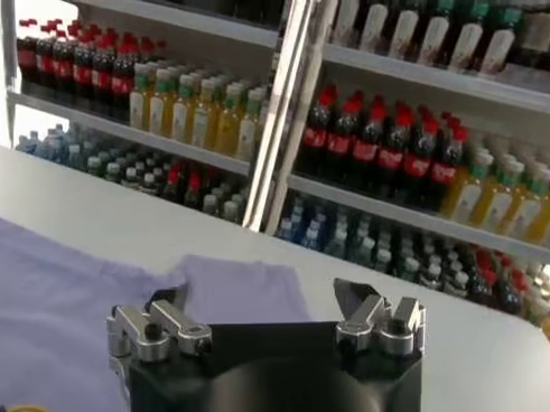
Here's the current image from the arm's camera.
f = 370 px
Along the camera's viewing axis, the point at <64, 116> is 1171 mm out.
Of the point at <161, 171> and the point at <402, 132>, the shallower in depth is the point at <402, 132>.
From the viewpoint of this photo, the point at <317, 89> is 1156 mm away.
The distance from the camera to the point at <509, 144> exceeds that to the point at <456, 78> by 215 mm.
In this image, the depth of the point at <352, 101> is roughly 1050 mm.
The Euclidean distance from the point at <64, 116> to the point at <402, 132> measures 1039 mm.
